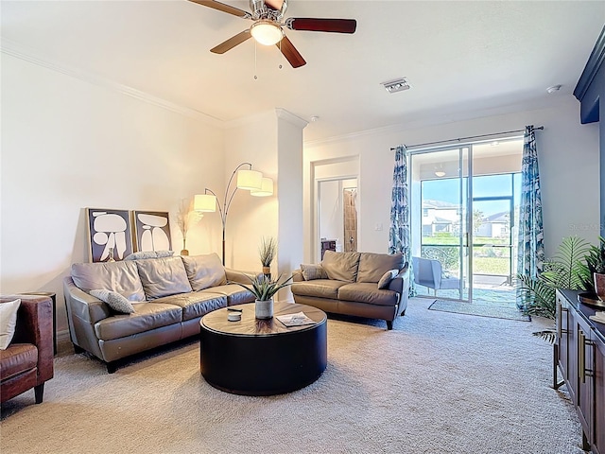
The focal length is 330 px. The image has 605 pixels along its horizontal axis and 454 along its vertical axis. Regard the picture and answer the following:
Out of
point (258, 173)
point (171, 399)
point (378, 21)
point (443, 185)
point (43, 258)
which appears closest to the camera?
point (171, 399)

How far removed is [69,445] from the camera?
6.07ft

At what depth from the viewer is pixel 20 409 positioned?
221 centimetres

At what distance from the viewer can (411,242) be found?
19.2 ft

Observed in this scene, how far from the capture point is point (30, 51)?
3.29m

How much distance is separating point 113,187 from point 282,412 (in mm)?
3415

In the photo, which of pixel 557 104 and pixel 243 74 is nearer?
pixel 243 74

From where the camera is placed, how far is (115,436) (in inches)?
76.0

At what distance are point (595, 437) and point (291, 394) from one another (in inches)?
66.8

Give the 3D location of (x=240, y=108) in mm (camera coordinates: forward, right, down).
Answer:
(4930, -934, -1790)

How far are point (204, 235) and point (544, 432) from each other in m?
4.61

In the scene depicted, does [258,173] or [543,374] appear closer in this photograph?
[543,374]

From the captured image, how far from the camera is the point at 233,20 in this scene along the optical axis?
9.22ft

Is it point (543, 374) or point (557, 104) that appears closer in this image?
point (543, 374)

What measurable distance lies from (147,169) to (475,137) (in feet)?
16.2

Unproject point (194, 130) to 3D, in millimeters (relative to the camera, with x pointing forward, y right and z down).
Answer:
(5148, -1706, -1527)

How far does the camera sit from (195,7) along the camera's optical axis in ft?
8.68

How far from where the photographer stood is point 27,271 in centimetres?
333

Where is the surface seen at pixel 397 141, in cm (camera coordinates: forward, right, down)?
(588, 171, -154)

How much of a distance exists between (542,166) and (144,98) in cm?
564

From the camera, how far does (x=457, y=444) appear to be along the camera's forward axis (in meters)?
1.85

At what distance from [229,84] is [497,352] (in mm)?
4243

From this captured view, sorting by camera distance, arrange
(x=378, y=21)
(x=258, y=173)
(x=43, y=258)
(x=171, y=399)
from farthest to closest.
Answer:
(x=258, y=173)
(x=43, y=258)
(x=378, y=21)
(x=171, y=399)
